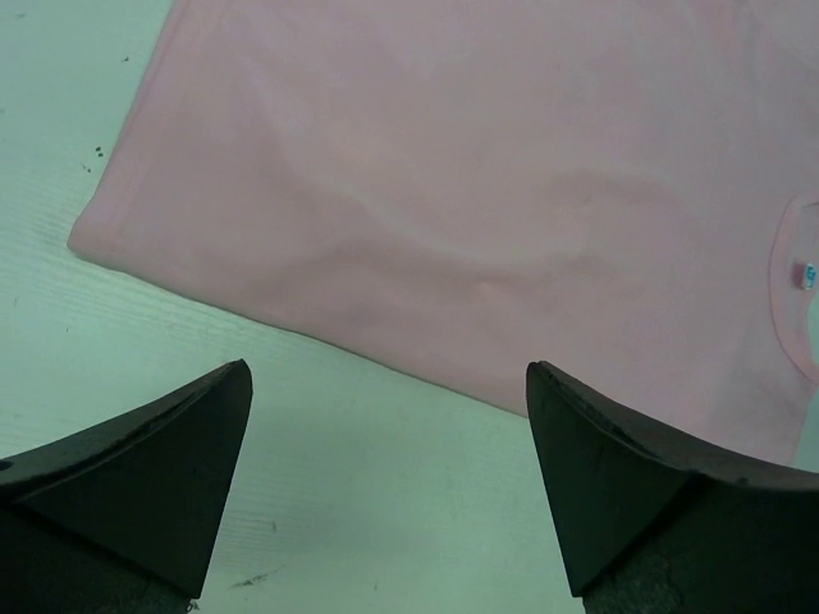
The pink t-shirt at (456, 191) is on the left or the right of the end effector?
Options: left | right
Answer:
right
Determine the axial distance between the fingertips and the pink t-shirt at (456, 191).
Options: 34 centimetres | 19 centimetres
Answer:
19 centimetres
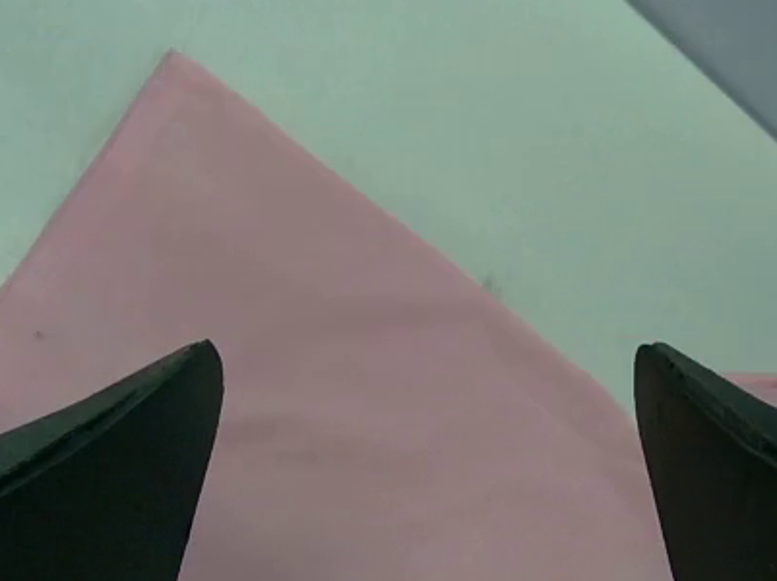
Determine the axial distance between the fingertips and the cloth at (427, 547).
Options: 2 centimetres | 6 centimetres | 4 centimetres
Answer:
6 centimetres
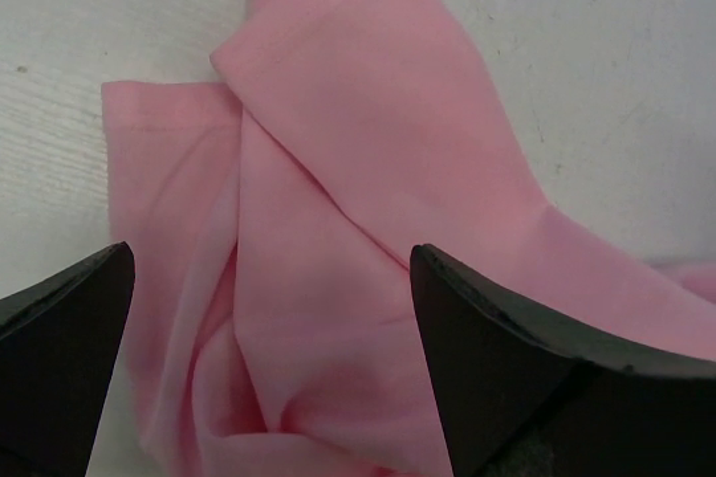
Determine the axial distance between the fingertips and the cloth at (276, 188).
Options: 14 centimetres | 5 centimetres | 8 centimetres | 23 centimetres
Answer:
5 centimetres
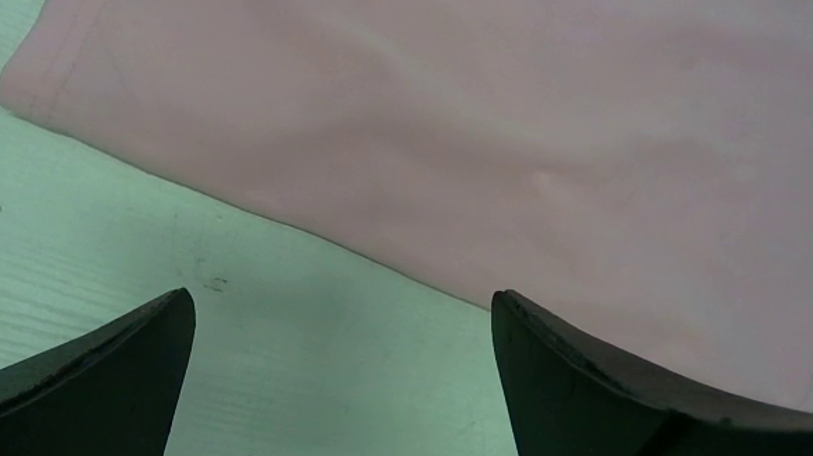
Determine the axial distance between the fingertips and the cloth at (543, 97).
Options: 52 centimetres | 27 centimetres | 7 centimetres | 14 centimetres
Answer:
14 centimetres
